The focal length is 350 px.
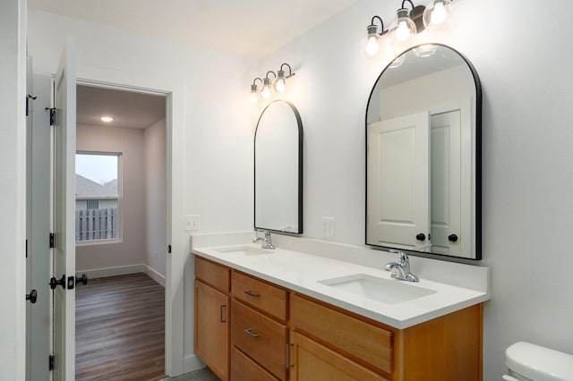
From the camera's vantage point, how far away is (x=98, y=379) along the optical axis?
8.21 feet

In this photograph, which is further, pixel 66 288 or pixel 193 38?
pixel 193 38

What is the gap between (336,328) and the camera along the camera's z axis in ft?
4.55

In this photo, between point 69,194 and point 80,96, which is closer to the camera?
point 69,194

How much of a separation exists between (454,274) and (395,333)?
21.2 inches

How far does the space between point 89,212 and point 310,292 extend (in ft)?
17.2

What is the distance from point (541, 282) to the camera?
1316 mm

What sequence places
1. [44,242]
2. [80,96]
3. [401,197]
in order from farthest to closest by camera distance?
[80,96] > [44,242] > [401,197]

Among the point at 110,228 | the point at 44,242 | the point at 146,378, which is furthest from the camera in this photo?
the point at 110,228

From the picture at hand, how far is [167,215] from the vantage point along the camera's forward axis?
8.52ft

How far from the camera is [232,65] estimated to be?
285cm

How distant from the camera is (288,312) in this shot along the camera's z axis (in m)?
1.66

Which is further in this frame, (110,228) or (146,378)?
(110,228)

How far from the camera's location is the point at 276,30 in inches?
96.1

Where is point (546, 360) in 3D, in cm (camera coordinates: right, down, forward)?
(85, 56, 114)

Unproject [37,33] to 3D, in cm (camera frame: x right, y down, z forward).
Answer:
(-152, -96, 214)

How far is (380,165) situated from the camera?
1.90m

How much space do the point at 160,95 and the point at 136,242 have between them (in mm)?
3897

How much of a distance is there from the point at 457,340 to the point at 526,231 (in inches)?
19.8

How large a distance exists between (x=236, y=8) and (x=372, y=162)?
1247 millimetres

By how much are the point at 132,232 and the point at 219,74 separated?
395 centimetres

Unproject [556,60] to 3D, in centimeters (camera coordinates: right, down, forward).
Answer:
(99, -48, 129)

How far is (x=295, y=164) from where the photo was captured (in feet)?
8.35
